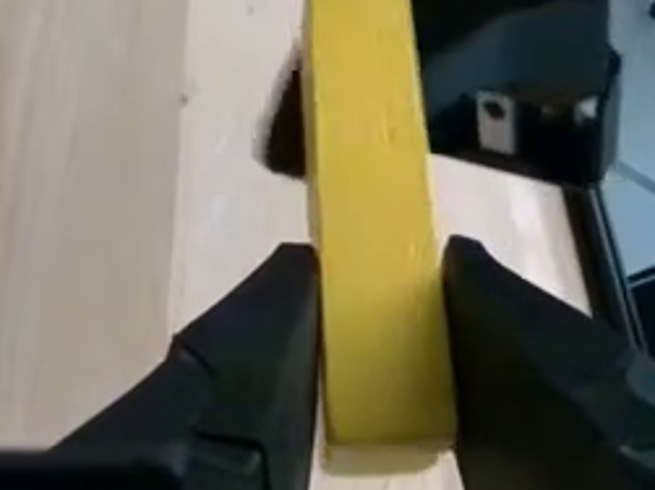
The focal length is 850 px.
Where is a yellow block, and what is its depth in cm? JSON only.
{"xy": [387, 381], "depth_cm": 9.1}
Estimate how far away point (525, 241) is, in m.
0.508
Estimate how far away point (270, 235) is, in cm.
36.6
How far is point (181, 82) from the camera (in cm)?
37.4
